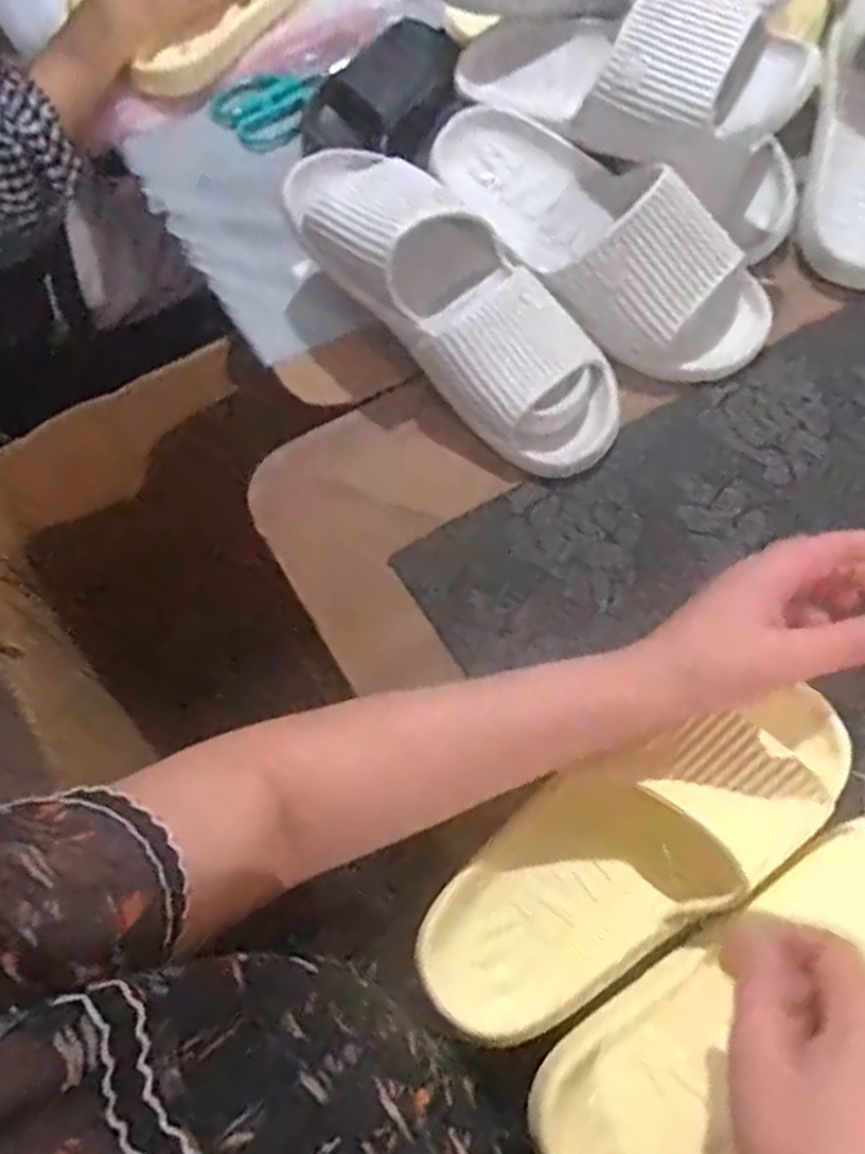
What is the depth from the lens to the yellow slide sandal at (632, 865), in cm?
43.2
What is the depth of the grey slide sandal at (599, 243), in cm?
59.1
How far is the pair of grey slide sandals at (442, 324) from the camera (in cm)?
56.8
